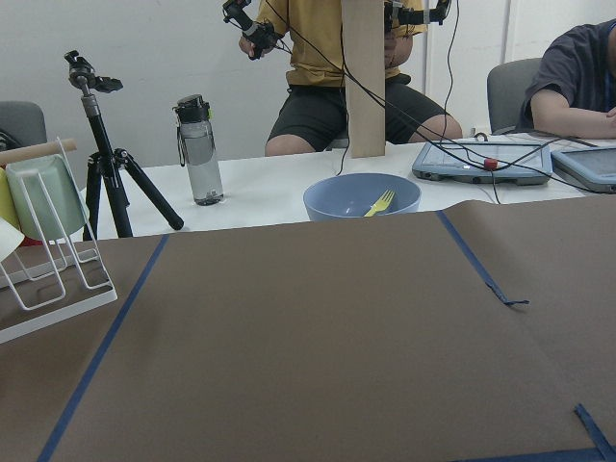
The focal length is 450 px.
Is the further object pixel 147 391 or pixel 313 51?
pixel 313 51

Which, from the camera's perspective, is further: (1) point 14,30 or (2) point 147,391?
(1) point 14,30

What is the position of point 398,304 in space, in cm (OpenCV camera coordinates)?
(9.4, 7.4, 46.4)

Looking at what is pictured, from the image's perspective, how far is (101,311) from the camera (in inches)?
19.58

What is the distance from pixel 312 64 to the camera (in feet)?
5.076

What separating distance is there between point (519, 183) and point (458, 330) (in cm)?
64.5

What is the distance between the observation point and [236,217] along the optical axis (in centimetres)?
93.1

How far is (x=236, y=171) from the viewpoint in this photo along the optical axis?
1.187 m

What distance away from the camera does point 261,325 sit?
452mm

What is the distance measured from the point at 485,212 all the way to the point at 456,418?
0.369 m

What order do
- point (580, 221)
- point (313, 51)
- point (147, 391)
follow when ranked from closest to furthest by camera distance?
point (147, 391) < point (580, 221) < point (313, 51)

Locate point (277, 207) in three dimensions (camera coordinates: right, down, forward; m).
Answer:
(-0.066, -0.056, 0.960)

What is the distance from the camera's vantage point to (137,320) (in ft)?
1.567

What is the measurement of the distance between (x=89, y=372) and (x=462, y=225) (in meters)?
0.474

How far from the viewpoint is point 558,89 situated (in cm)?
129.7

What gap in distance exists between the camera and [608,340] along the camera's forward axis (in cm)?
39.3

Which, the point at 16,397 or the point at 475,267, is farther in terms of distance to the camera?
the point at 475,267

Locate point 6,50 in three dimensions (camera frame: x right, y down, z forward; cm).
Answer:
(-143.3, -86.8, 210.6)

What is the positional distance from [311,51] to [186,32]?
3.089 ft

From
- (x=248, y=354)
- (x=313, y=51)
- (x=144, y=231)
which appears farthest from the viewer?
(x=313, y=51)

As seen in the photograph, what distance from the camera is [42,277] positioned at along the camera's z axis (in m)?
0.565

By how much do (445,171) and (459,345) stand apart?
668 millimetres

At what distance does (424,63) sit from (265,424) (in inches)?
92.23
